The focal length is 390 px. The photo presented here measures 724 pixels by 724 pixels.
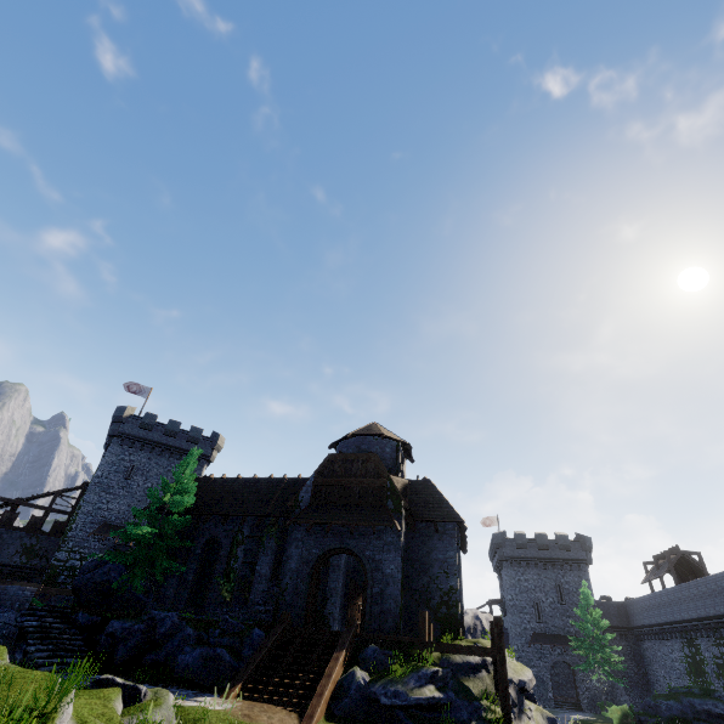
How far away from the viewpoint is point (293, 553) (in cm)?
2110

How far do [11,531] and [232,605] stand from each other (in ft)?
88.7

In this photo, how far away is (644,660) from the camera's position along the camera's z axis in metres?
42.1

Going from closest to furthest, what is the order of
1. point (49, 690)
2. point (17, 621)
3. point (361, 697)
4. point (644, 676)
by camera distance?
1. point (49, 690)
2. point (361, 697)
3. point (17, 621)
4. point (644, 676)

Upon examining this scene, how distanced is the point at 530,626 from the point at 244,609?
38.2 m

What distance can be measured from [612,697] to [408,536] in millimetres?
37704

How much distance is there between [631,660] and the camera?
43.1m

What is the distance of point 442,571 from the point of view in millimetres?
21706

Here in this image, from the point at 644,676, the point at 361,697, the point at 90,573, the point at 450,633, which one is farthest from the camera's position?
the point at 644,676

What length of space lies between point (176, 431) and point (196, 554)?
2217 cm

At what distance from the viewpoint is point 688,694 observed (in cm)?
2715

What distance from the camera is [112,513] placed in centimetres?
3873

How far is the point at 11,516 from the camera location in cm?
3681

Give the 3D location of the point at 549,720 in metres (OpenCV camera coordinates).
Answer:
(8.80, 16.98, 17.84)

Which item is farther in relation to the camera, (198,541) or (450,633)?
(198,541)

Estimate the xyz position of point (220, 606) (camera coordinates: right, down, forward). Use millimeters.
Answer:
(-8245, 14579, 22933)

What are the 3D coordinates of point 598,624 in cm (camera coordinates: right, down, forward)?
(2290, 2585, 3681)

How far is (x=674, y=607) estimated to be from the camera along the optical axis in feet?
114

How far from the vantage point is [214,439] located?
1838 inches

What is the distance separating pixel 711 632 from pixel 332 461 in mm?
34224

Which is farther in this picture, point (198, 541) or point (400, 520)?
point (198, 541)

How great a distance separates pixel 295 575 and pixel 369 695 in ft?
27.1
